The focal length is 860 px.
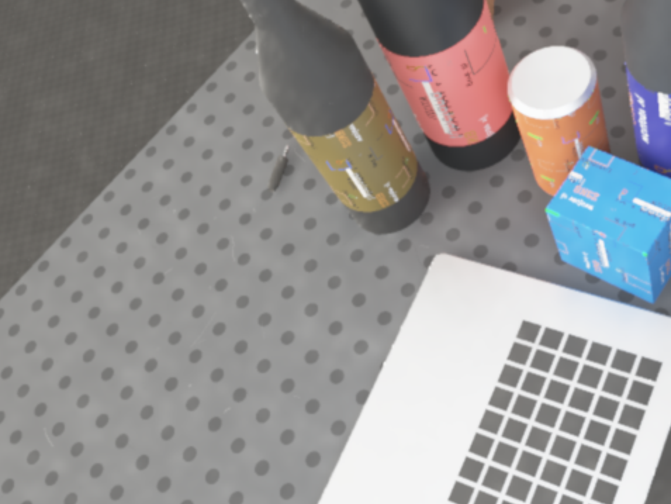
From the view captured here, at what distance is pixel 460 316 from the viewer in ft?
2.234

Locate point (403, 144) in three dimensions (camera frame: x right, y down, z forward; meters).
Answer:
(0.055, -0.087, 0.698)

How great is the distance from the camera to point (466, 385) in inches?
25.66

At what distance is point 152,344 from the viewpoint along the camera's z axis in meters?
0.798

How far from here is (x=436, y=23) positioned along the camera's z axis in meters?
0.603

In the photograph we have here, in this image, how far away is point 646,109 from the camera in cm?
57.3

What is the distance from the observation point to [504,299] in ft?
2.209

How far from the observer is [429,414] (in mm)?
652

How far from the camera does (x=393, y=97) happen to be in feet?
2.723

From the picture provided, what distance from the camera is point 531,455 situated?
0.607 metres

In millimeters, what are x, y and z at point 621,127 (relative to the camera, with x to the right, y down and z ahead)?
(245, -107, 720)
